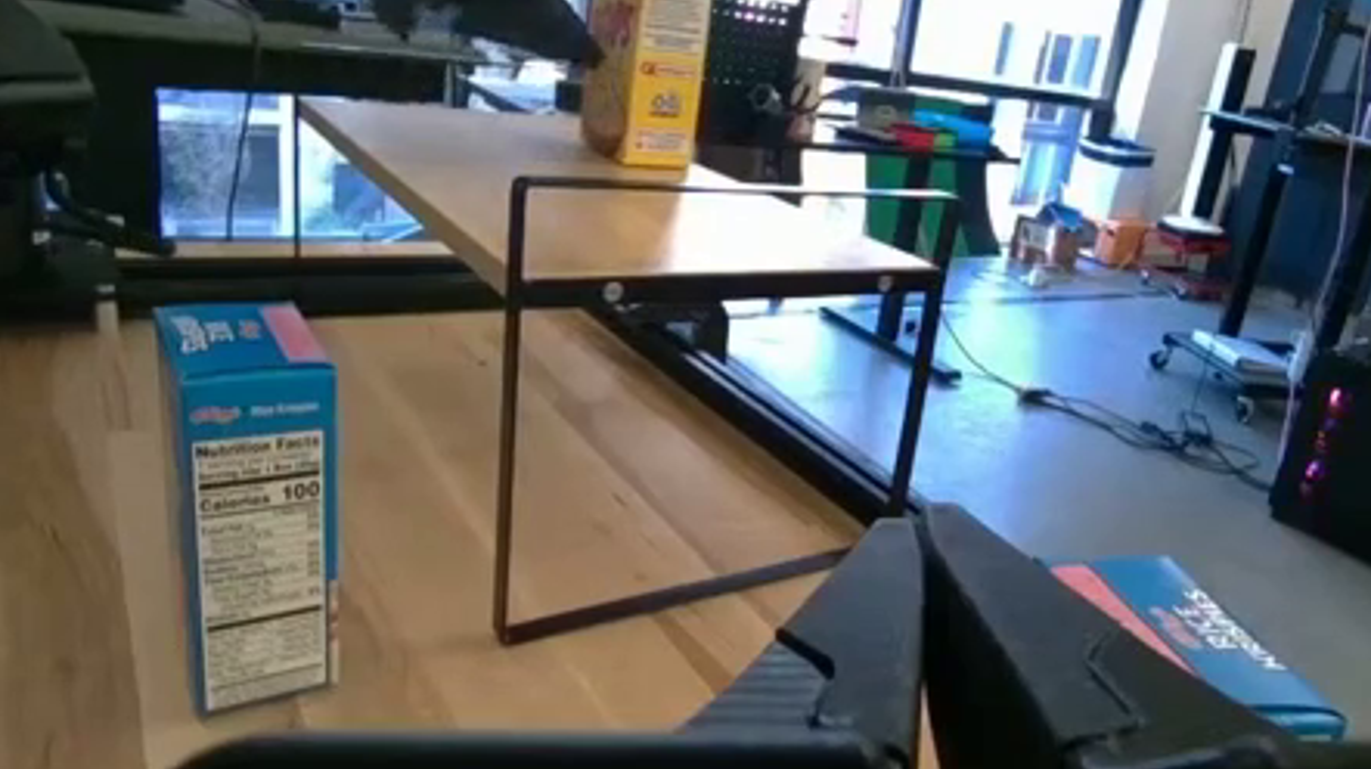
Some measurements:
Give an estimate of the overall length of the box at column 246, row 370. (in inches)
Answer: 5.2 in
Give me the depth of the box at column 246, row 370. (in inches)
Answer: 11.9 in
